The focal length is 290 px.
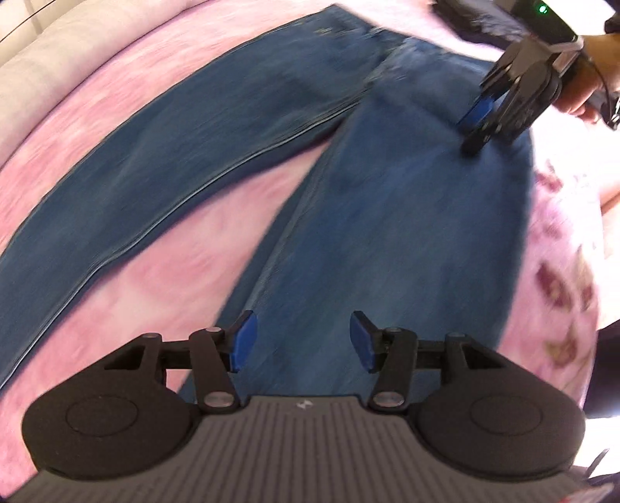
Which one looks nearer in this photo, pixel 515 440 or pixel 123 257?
pixel 515 440

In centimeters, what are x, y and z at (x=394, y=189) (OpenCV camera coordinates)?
(7.3, -5.0, 22.4)

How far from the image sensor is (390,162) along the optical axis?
235 mm

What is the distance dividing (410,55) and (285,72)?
0.18 m

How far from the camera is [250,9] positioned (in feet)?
1.62

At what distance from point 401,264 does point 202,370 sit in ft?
0.53

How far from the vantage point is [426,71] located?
12.29 inches

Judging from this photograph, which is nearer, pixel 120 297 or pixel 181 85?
pixel 120 297

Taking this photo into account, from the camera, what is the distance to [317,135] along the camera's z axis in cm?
27.9

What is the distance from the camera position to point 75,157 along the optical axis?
11.48 inches

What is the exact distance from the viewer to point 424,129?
0.26 meters

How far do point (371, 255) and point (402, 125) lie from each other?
14.6 cm

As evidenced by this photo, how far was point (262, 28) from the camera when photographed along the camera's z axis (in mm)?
424

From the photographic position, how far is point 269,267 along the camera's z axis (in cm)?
21.3

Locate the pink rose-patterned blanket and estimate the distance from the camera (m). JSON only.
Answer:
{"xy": [162, 294], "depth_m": 0.218}

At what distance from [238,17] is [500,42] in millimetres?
577

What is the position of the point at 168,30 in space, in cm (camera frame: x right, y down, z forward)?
(-31.4, -50.5, 46.4)

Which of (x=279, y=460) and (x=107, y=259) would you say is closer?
(x=279, y=460)
